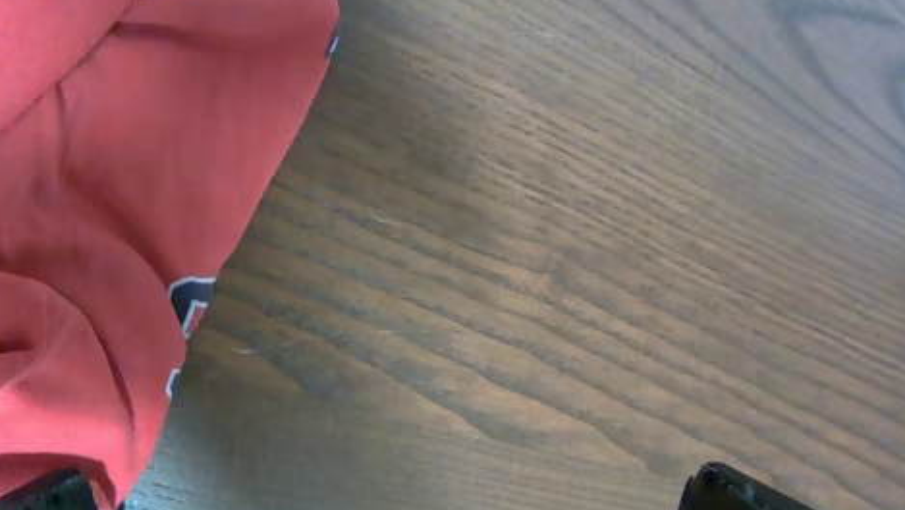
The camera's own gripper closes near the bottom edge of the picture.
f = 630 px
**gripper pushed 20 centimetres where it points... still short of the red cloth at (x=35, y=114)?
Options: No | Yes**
No

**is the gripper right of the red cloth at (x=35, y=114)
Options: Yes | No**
Yes

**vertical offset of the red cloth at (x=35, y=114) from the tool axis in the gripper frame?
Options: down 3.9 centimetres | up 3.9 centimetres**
up 3.9 centimetres

